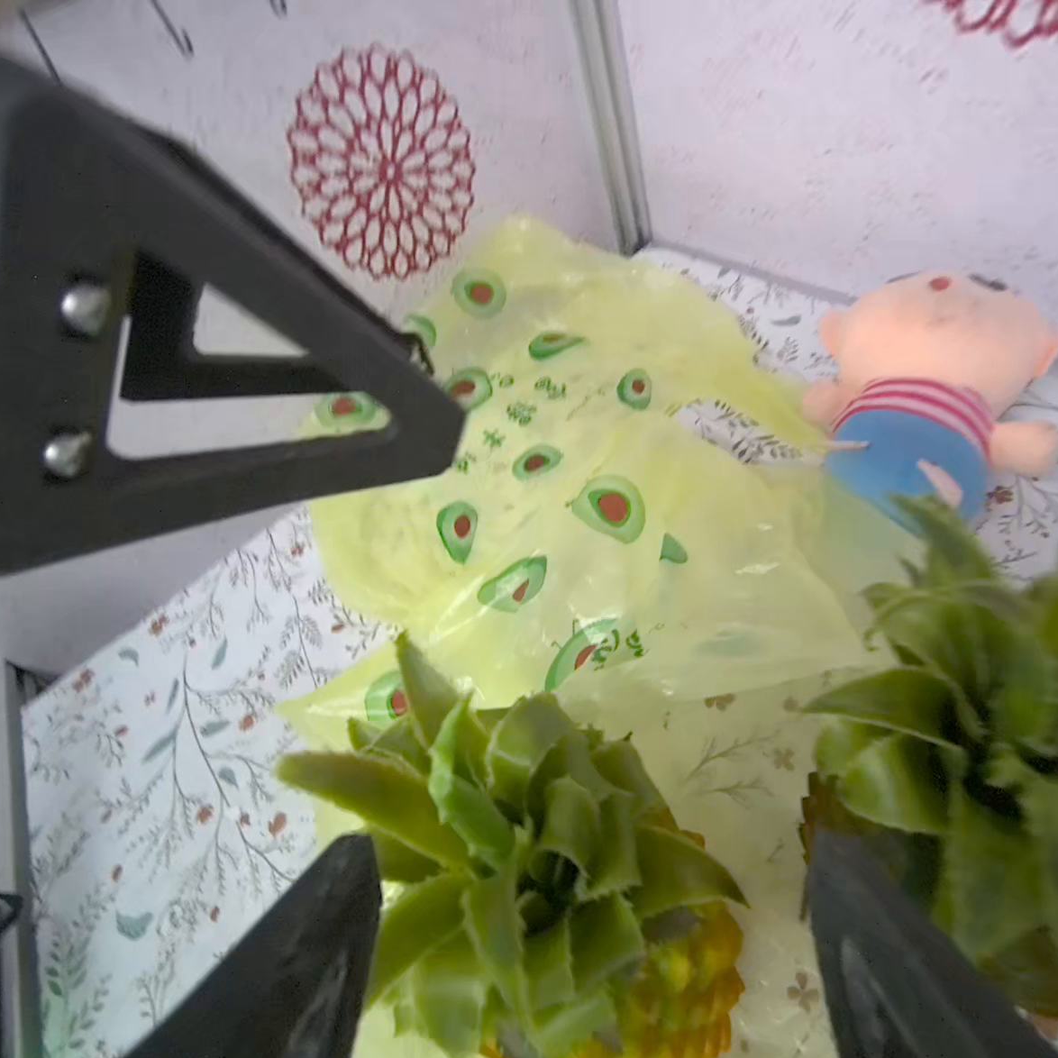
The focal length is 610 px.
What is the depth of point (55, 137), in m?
0.079
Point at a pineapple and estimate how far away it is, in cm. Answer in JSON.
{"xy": [556, 955], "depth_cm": 13.2}
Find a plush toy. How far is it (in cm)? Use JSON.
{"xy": [940, 347], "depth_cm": 34.5}
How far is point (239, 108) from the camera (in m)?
0.458
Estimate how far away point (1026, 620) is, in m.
0.130
